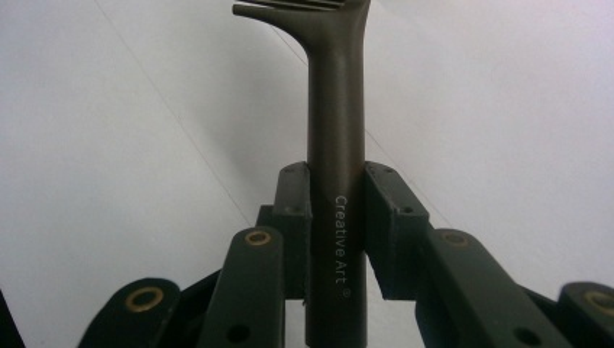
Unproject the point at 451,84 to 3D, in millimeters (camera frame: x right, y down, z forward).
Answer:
(103, -63, 224)

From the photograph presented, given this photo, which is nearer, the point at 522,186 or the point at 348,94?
the point at 348,94

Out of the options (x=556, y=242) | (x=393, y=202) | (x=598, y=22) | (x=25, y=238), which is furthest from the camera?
(x=598, y=22)

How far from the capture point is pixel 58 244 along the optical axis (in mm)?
155

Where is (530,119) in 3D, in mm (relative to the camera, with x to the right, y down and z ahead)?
(157, -38, 219)

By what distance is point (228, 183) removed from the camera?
17.7 cm

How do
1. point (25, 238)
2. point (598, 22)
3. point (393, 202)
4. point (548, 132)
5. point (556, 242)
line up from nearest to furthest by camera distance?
point (393, 202) < point (25, 238) < point (556, 242) < point (548, 132) < point (598, 22)

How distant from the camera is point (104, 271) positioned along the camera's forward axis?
15.2cm

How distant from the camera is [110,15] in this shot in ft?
0.704

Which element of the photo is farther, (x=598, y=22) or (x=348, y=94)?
(x=598, y=22)

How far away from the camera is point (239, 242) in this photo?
66 mm

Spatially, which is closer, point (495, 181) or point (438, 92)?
point (495, 181)

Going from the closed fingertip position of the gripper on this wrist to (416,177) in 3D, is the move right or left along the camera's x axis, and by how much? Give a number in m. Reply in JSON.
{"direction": "right", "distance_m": 0.058}

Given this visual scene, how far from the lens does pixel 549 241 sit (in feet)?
0.602

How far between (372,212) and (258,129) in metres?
0.125

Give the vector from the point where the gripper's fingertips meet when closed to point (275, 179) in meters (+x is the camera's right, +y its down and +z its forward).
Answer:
(-0.026, -0.003, 0.069)

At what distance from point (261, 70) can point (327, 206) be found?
0.501 feet

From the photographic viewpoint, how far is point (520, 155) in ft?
0.676

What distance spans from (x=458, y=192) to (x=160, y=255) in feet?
0.563

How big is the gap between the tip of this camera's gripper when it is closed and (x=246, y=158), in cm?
8.5

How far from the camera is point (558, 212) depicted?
0.630 ft

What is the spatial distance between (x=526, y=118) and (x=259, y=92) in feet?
0.609

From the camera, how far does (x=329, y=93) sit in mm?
87

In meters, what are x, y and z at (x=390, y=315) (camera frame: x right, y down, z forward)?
(0.042, 0.071, 0.158)

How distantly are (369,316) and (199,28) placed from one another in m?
0.213

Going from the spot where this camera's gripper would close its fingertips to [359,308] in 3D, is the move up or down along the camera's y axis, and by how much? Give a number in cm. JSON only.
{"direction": "down", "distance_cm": 3.0}

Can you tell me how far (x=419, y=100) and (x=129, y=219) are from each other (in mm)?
192
